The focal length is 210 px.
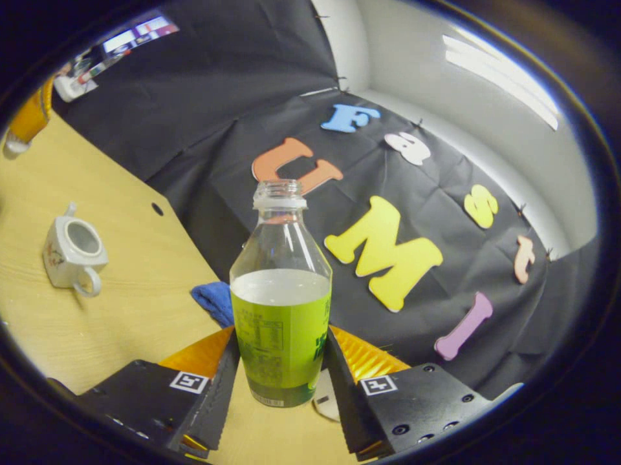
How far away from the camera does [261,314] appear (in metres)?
0.10

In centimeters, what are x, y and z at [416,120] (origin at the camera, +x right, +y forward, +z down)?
(84.7, 122.9, -97.8)

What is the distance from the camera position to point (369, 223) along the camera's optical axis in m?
0.71

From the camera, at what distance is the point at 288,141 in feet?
2.98

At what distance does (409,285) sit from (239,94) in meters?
1.25

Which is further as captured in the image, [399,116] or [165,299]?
[399,116]

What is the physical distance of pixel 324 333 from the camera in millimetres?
119

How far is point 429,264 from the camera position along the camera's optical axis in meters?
0.64

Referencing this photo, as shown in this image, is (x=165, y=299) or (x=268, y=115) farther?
(x=268, y=115)

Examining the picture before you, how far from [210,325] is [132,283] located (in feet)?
0.60

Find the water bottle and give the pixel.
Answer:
(281, 310)

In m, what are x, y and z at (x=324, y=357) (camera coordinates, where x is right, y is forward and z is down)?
(0.013, 0.124, 0.101)

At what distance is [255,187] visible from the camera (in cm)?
75.9

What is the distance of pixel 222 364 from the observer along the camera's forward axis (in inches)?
3.14

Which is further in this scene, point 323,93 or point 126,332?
point 323,93

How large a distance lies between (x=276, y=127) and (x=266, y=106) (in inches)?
9.76

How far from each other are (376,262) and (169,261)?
1.972 ft

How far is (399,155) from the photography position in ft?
2.98
